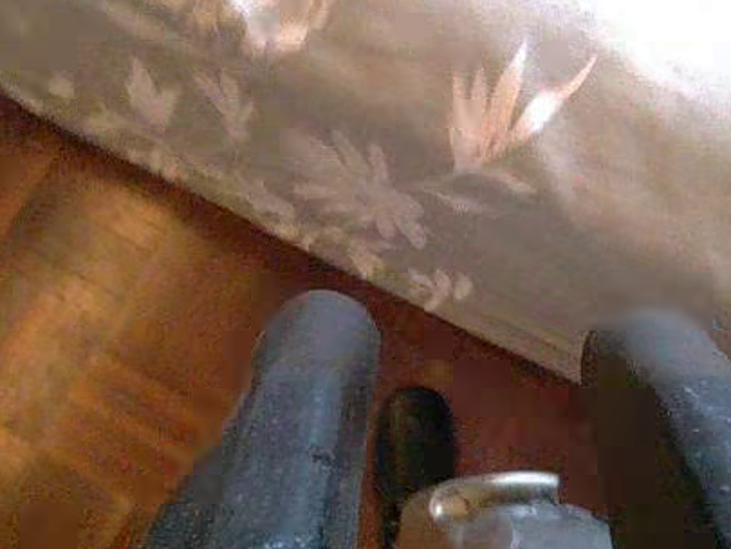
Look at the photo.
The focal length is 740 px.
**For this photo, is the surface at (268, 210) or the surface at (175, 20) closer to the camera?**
The nearer one is the surface at (175, 20).

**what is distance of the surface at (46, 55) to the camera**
I'd estimate 0.371 metres.

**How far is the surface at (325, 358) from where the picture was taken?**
0.081 metres or so.

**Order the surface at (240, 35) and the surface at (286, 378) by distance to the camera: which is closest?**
Going with the surface at (286, 378).

